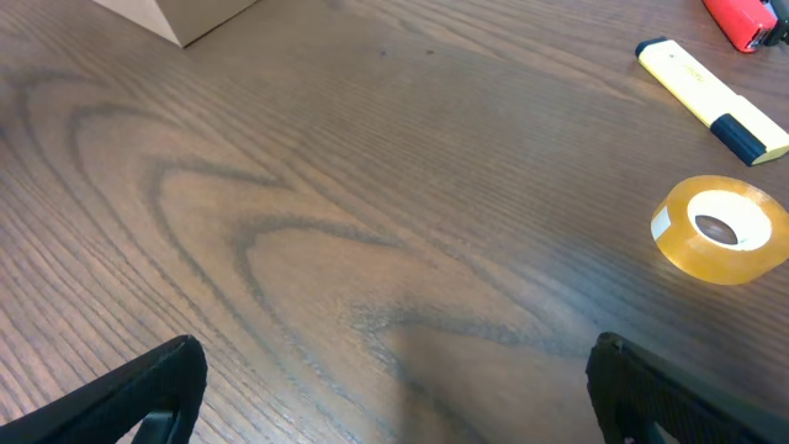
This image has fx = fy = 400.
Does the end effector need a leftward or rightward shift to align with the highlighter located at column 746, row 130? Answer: Pretty sure it's right.
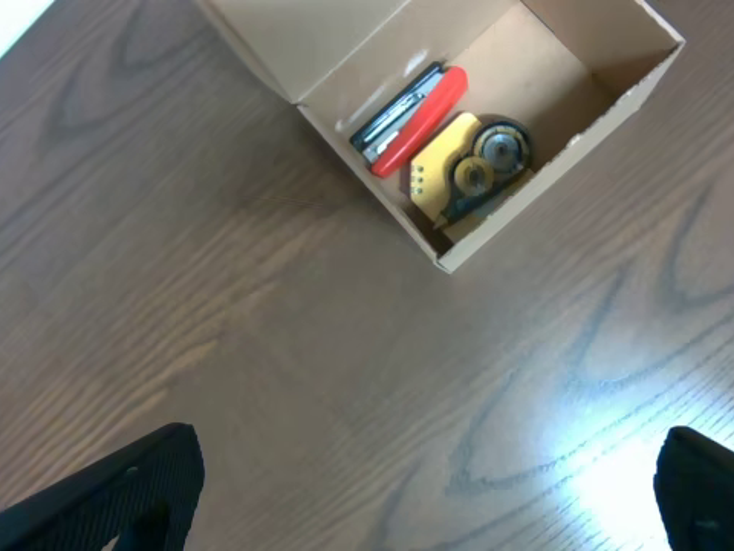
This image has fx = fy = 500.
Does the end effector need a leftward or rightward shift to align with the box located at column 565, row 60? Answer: Pretty sure it's right.
